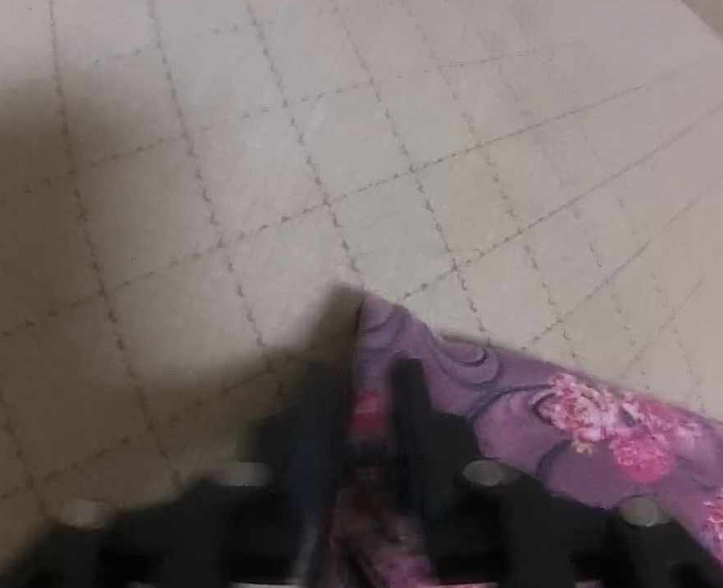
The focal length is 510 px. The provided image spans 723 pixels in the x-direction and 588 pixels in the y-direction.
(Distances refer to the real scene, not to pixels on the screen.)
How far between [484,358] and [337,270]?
5.6 centimetres

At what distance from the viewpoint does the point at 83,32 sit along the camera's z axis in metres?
0.14

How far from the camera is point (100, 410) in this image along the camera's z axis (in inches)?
4.83

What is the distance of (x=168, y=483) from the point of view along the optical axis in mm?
124

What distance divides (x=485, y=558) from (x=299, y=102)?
0.493ft

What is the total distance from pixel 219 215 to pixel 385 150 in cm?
6.4

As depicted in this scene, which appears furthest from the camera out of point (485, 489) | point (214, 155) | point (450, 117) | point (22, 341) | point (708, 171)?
point (708, 171)

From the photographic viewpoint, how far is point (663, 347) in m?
0.21

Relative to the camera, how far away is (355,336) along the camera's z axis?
0.15 m

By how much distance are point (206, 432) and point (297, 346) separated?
3.6 cm

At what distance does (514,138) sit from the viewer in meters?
0.20

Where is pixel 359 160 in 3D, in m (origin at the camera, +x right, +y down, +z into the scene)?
(-0.001, -0.045, 0.170)

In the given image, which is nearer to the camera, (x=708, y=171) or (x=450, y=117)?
(x=450, y=117)

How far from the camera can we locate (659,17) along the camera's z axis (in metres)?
0.31

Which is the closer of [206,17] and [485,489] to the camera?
[485,489]

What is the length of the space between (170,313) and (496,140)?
14.3 cm

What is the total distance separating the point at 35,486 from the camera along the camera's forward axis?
0.362 feet

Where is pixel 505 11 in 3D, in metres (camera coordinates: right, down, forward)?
(0.075, -0.144, 0.225)

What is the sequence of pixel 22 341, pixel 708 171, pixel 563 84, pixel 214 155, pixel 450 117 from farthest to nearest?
pixel 708 171 > pixel 563 84 > pixel 450 117 > pixel 214 155 > pixel 22 341

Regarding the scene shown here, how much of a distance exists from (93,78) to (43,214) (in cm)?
5.1

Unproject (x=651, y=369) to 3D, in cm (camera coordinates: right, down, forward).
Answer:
(12.9, 3.7, 20.0)

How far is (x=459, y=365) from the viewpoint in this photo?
0.16 metres

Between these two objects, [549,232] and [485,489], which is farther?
[549,232]
